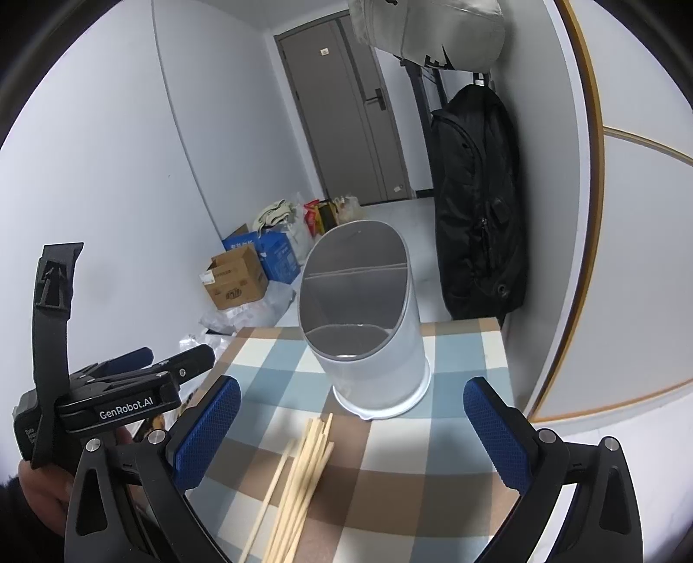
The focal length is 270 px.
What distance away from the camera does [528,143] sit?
0.909ft

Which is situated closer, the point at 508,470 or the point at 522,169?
the point at 508,470

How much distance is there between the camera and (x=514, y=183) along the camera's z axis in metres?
0.324

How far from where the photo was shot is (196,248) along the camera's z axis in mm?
1087

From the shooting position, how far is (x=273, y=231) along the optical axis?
139.6 cm

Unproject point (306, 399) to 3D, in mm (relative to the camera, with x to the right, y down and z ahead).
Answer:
(-59, 126, 309)

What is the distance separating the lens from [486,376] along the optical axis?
10.50 inches

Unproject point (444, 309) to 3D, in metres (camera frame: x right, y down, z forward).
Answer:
(0.342, 0.045, 0.970)

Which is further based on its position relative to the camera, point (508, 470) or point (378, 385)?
point (378, 385)

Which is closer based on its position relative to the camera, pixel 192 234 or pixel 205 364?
pixel 205 364

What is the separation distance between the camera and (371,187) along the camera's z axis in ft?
7.436

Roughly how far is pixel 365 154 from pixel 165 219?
175.5cm

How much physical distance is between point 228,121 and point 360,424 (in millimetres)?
1763

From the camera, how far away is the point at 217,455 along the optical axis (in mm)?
253

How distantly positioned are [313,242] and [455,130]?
57.24 inches

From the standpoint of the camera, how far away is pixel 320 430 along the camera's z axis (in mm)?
266

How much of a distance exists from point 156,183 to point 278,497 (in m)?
1.230

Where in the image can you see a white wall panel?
[628,260]
